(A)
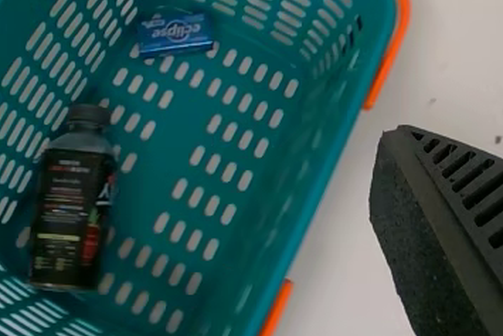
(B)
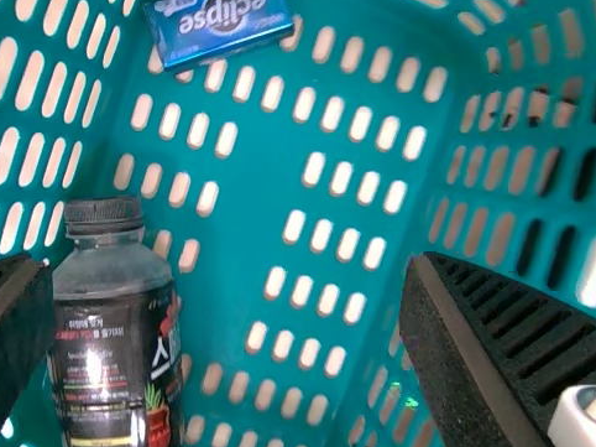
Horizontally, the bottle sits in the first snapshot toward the left.
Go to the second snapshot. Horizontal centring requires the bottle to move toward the right.
